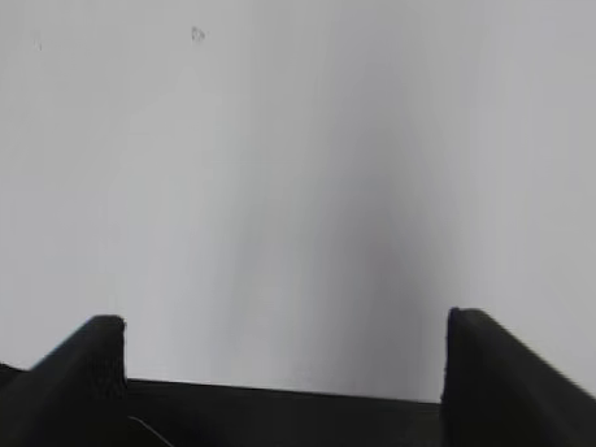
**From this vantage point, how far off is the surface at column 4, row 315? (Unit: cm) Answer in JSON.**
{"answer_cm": 32.6}

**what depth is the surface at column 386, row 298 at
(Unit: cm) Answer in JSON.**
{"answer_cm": 33.9}

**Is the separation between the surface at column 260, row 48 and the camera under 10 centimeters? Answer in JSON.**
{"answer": false}

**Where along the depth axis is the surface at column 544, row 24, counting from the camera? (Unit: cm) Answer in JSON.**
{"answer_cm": 36.7}

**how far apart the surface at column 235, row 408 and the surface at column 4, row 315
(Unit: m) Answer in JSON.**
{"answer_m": 0.861}

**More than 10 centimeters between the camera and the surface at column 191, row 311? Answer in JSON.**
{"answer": true}

